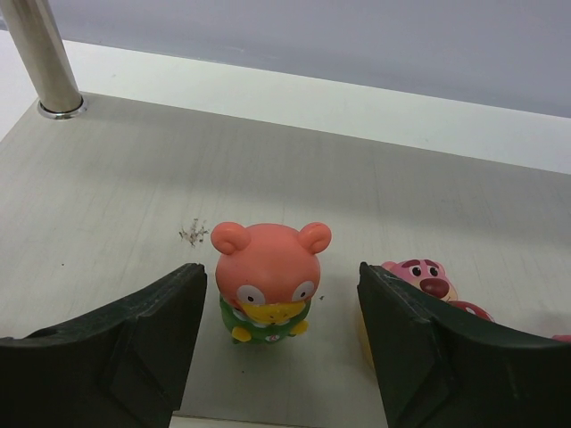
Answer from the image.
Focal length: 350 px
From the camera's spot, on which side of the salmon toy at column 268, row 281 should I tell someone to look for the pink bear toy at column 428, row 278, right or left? Right
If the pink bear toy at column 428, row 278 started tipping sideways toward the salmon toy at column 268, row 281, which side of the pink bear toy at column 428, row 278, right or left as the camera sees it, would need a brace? Left
